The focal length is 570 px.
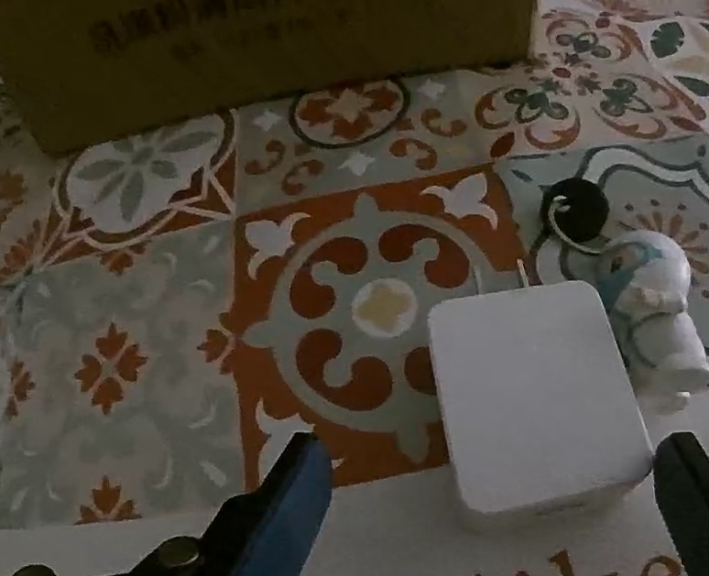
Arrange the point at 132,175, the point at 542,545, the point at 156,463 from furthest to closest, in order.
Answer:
the point at 132,175
the point at 156,463
the point at 542,545

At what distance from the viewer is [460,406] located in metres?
0.12

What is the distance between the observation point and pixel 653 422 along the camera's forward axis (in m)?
0.13

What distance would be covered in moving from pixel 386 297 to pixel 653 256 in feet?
0.25

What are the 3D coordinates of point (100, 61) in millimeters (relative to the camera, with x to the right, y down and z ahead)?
(-108, -89, 201)

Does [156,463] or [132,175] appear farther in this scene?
[132,175]

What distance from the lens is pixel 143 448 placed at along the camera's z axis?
15.2 cm

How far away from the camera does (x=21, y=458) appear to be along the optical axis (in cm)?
15.7

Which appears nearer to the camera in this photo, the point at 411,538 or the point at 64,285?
the point at 411,538

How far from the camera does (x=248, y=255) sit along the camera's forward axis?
0.18 metres

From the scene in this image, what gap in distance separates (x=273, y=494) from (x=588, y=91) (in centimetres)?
19.7

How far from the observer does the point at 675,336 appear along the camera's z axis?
11.5 cm

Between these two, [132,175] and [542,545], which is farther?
[132,175]

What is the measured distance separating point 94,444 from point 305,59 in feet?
0.53

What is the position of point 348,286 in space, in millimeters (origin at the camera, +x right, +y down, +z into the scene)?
(-2, -1, 171)

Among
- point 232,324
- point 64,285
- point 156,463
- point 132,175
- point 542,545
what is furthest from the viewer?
point 132,175

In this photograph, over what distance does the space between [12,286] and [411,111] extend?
17.7 centimetres

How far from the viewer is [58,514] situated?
145 mm

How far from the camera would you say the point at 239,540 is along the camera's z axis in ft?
0.27

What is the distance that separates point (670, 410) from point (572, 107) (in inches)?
5.12

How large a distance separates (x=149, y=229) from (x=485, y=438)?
0.479 ft

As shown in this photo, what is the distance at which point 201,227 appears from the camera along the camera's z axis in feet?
0.65

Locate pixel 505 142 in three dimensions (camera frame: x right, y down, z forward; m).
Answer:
(0.053, -0.053, 0.195)
